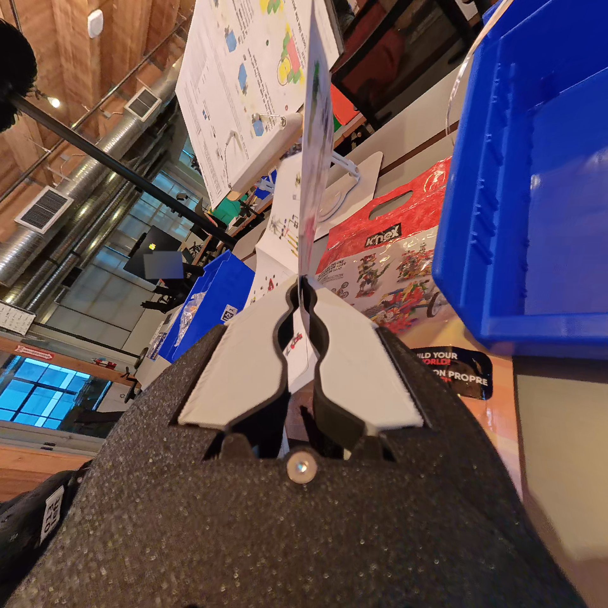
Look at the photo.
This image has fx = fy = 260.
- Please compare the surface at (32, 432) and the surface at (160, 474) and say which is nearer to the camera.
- The surface at (160, 474).
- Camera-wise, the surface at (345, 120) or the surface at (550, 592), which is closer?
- The surface at (550, 592).
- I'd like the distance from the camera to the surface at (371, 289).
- 293 mm.
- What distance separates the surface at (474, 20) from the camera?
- 1068 mm.
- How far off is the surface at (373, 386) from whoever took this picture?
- 73 mm.
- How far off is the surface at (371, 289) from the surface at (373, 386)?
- 231 mm.
